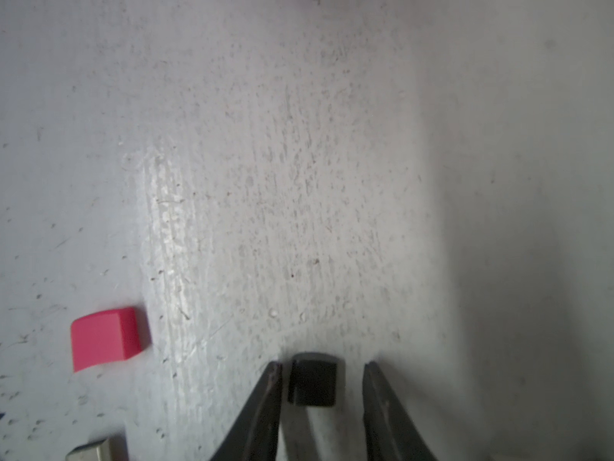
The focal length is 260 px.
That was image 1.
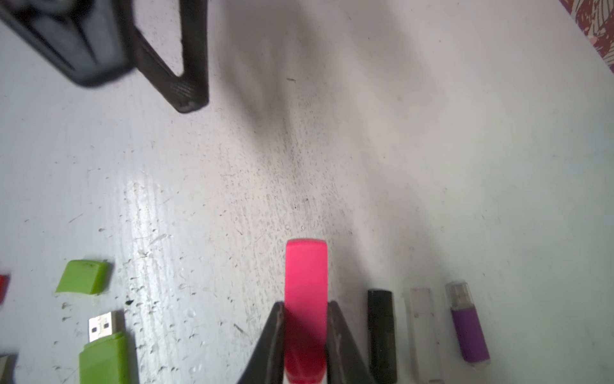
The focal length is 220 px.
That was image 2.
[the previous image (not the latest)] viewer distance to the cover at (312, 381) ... 0.09 meters
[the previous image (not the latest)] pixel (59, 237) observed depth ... 0.11 meters
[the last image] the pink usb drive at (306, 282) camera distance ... 0.09 meters
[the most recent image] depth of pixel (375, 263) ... 0.16 meters
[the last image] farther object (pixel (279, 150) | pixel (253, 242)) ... pixel (279, 150)
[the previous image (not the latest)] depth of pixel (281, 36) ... 0.11 meters
